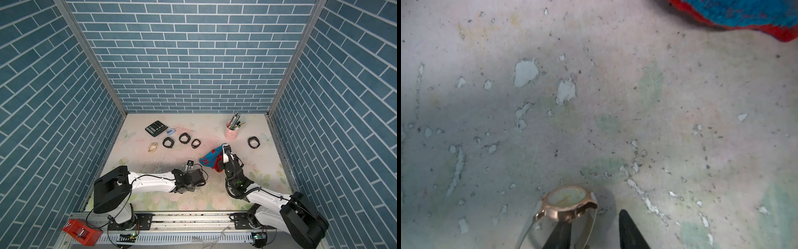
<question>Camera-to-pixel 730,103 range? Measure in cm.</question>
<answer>9.6 centimetres.</answer>
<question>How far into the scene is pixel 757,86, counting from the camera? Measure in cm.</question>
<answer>9.5 centimetres.</answer>
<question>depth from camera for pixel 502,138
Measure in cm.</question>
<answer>10.6 centimetres.</answer>
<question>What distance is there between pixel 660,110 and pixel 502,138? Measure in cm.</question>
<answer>11.9 centimetres.</answer>
